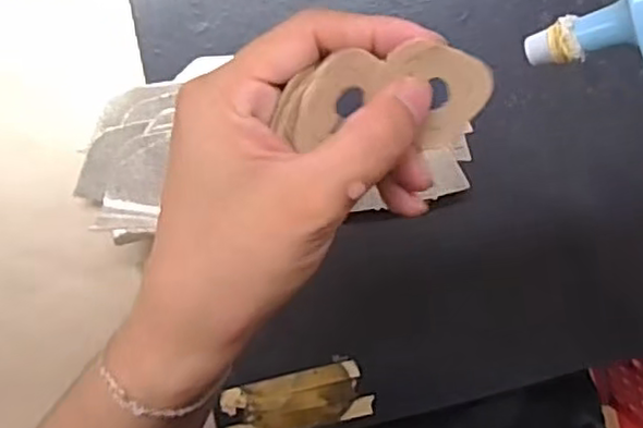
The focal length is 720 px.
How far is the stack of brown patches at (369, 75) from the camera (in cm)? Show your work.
Opposite edges: (278, 98), (492, 97)
Actual size ≈ 6.9 cm
Size in pixels = sqrt((492 - 278)^2 + (98 - 97)^2) = 214 px
Depth = focal length * actual size / size in pixels = 720 * 6.9 / 214 = 23.2 cm
